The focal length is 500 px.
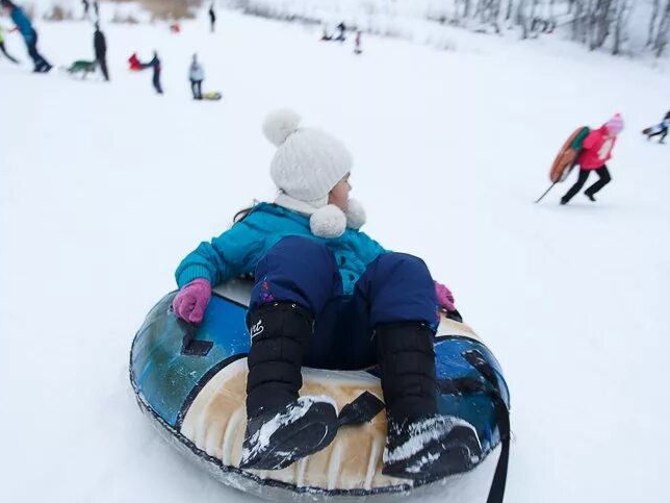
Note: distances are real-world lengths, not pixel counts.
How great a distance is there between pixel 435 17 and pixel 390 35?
996cm

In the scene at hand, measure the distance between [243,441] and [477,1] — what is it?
115 ft

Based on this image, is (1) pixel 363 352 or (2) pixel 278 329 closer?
(2) pixel 278 329

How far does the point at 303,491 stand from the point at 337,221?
2.92 ft

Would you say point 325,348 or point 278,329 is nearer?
point 278,329

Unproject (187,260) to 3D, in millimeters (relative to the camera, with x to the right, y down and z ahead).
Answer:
(-557, 38, 1870)

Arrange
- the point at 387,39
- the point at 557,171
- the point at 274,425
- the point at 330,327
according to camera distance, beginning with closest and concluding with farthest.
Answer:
the point at 274,425, the point at 330,327, the point at 557,171, the point at 387,39

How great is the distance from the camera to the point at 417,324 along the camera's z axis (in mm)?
1503

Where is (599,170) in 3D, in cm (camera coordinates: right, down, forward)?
(302, -92, 589)

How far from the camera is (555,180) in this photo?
5823 millimetres

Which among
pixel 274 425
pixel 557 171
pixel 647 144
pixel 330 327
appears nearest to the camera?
pixel 274 425

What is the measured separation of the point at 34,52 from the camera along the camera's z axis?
7.92 metres

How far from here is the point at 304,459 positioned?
56.7 inches

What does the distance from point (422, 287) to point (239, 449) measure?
0.73 m

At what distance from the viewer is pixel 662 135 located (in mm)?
9995

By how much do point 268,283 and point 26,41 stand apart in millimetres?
8572

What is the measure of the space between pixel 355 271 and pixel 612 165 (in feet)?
26.7

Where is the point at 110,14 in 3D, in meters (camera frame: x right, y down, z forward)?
(-7.76, -8.18, 16.87)

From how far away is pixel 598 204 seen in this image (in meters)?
6.06

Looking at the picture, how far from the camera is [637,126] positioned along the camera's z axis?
11452mm

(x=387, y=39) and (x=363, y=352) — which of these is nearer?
(x=363, y=352)

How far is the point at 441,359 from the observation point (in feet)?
5.74

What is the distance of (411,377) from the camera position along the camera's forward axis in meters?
1.44
